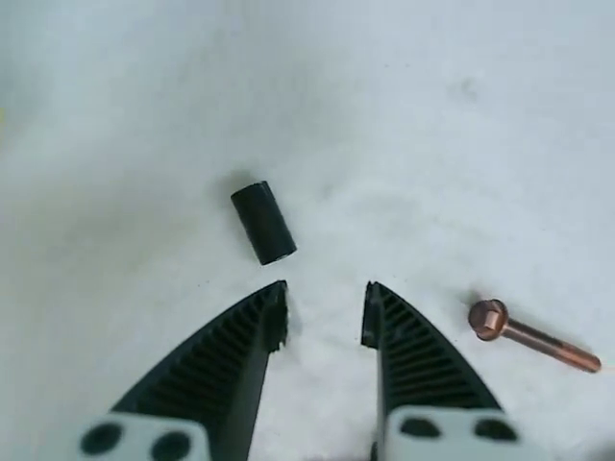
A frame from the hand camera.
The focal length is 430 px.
The estimated depth of the copper-coloured flanged bolt from the camera is 8 in.
The actual distance between the short black cylindrical sleeve near (x=262, y=222) and the white table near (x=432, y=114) is close to 4 in.
